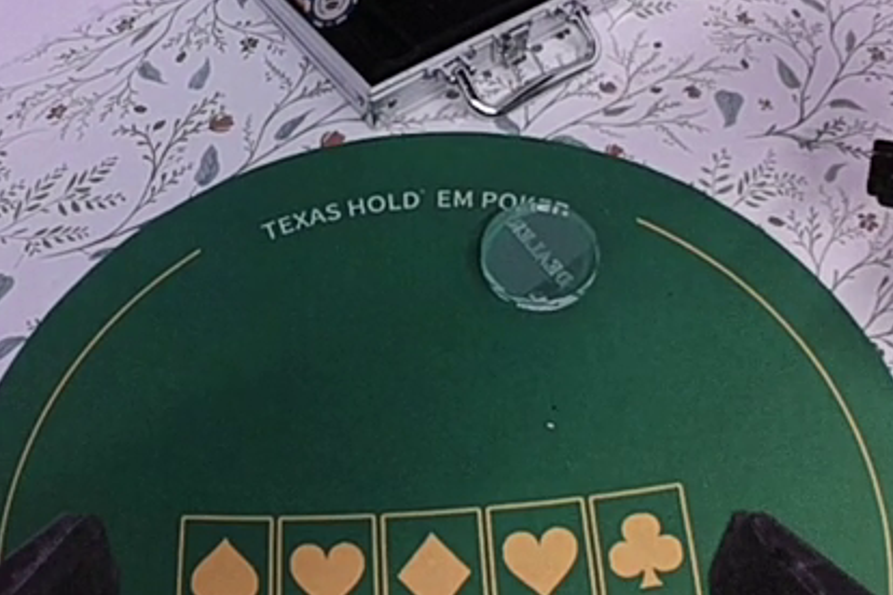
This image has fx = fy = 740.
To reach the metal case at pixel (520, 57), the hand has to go right.
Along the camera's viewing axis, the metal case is 18 inches out.
